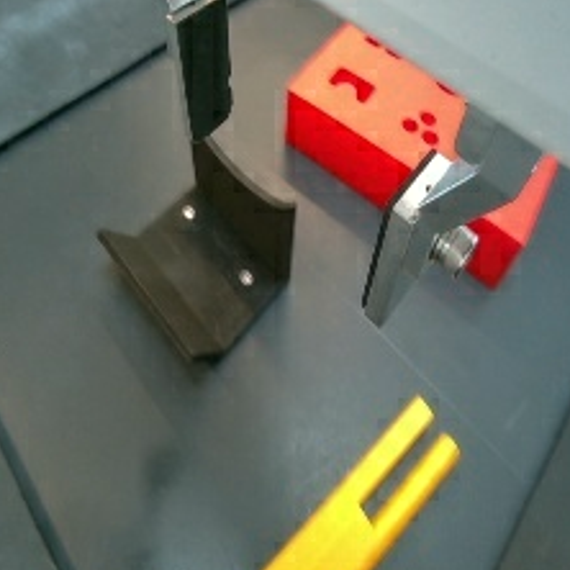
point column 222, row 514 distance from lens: 267 mm
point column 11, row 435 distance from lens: 280 mm
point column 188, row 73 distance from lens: 159 mm
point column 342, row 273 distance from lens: 355 mm
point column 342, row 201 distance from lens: 391 mm
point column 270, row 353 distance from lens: 319 mm
